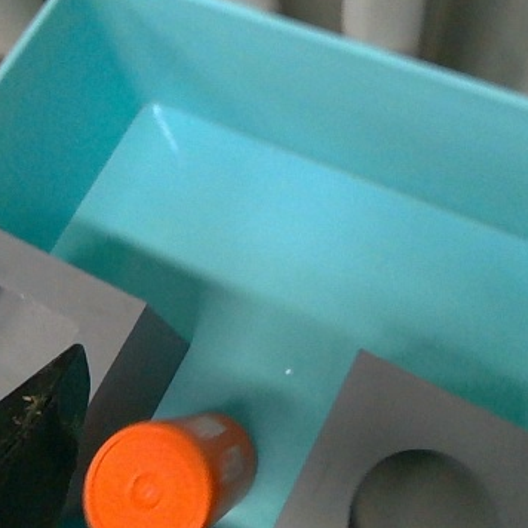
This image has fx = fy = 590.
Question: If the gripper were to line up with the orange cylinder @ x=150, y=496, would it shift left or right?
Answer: left

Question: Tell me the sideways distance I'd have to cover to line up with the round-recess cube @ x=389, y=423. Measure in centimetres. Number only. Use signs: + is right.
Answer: 3.3

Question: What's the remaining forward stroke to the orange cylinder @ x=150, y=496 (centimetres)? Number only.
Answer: 5.1

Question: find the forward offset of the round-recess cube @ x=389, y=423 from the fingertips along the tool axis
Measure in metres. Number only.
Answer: 0.068

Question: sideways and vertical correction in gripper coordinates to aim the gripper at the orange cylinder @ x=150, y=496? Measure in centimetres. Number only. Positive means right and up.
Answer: [-4.9, -10.9]

